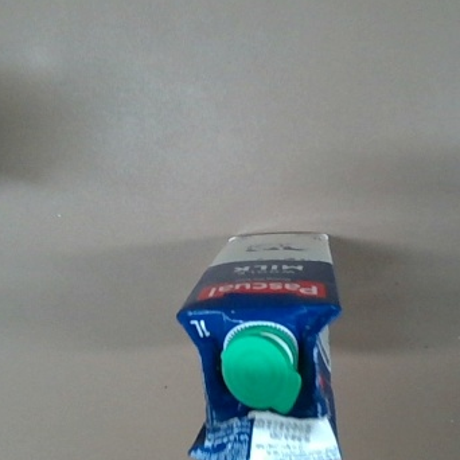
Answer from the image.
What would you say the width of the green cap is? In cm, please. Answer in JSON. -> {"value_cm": 3.0}
